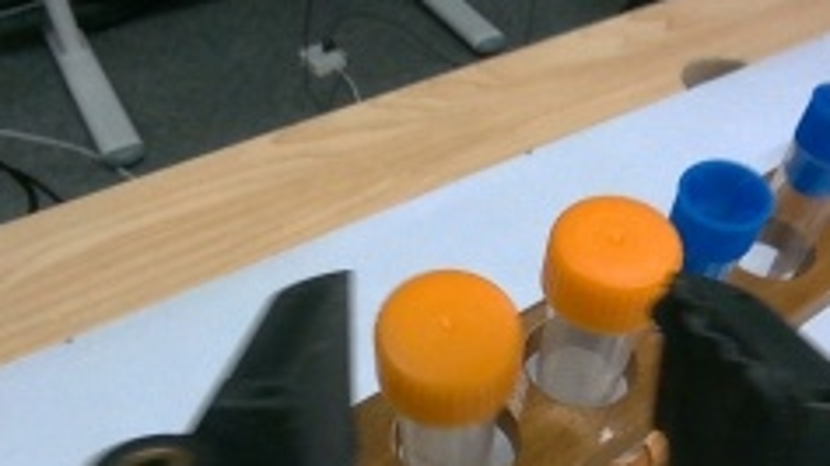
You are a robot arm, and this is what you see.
Plotting raw top-origin pixel (x, y) centers on a standard y-up chart, which point sits nearer the chart's bottom, the orange cap located at x=450, y=341 or the orange-capped tube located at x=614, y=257?
the orange-capped tube
When a scanner sweeps this picture from top to bottom, does it reach the orange-capped tube earlier than the orange cap located at x=450, y=341?
yes
If a divider were set up midway between the orange cap located at x=450, y=341 and the orange-capped tube, which compartment would the orange-capped tube end up in, from the camera's view: right or left?
right
If this image were split down the middle into two tiles, which tile would lack the orange-capped tube, left or right?
left
